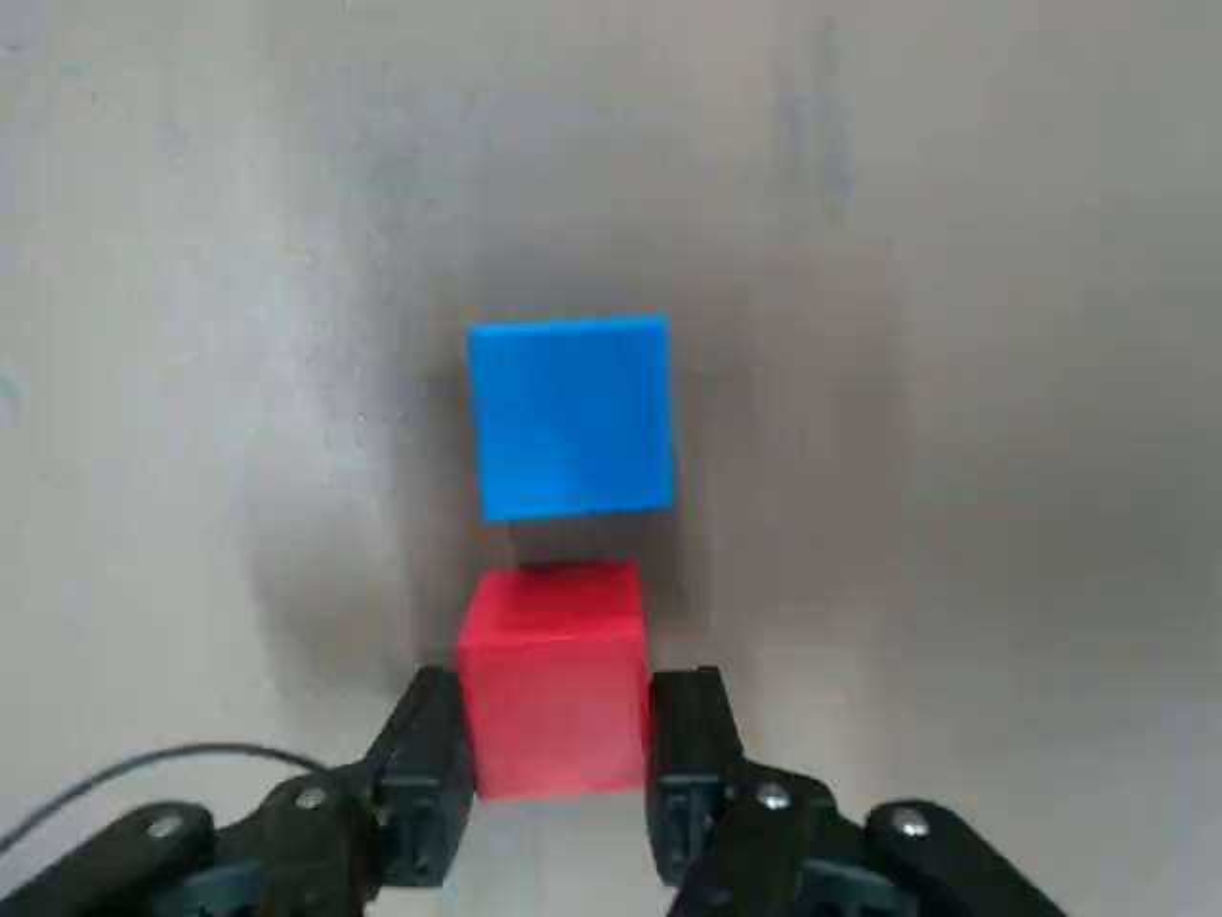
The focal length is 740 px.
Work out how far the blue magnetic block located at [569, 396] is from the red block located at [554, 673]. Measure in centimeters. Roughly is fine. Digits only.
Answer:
5
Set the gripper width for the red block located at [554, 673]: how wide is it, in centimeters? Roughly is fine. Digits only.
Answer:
3
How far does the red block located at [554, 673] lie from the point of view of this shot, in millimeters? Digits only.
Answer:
130
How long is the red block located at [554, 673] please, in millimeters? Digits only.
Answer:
46
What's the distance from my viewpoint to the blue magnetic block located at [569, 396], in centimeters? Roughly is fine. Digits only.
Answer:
13
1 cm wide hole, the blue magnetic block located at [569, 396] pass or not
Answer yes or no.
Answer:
No
